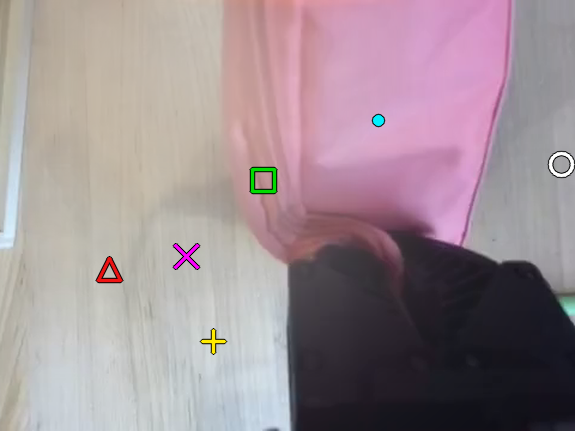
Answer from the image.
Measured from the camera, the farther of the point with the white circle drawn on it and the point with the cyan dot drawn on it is the point with the white circle drawn on it.
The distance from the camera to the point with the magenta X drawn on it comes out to 10.4 inches.
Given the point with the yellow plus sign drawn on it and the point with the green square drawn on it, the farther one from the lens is the point with the yellow plus sign drawn on it.
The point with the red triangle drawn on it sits 10.5 inches from the camera.
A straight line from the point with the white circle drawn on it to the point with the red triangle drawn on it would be 10.7 inches long.
